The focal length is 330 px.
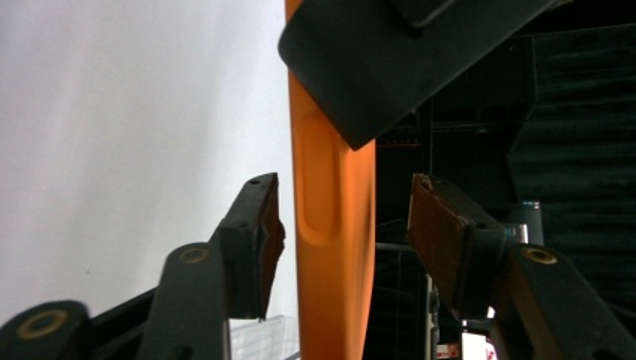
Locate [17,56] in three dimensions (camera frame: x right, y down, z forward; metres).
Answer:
(-0.124, -0.051, 0.134)

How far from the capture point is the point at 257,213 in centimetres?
7.4

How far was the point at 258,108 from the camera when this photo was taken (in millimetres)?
305

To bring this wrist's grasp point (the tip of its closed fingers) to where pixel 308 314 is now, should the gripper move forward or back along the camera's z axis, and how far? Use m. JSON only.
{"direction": "back", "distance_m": 0.048}

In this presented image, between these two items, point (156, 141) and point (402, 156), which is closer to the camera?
point (156, 141)

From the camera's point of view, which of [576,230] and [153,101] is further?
[576,230]

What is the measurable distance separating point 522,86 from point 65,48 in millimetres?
1835

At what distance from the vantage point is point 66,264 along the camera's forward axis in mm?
150

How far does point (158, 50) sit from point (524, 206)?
1.766m

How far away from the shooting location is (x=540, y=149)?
6.247 ft

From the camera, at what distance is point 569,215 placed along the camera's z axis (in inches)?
70.51

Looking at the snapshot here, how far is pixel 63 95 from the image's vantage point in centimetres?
14.9

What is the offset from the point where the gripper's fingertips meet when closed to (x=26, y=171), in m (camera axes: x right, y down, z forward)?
(-0.131, -0.010, 0.023)

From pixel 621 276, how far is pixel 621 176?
0.534 meters

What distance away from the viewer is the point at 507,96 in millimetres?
1578

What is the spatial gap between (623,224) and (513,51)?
1.090 meters

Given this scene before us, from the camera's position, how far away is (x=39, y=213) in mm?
140

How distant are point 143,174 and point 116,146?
0.022 meters

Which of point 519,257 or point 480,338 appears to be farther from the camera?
point 480,338

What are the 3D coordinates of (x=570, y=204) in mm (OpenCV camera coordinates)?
(1410, 141, 1798)

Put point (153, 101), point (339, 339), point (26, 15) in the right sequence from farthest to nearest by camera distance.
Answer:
point (153, 101), point (26, 15), point (339, 339)

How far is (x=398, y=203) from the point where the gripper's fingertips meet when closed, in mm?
1643

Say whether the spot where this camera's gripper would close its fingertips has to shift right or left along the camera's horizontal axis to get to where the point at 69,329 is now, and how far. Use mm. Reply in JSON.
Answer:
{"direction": "left", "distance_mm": 44}

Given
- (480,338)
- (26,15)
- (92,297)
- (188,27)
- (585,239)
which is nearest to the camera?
(26,15)

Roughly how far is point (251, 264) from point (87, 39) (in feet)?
0.528

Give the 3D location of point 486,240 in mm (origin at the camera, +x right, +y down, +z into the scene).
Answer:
(35, 13, 67)

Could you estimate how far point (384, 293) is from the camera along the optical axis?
1763mm
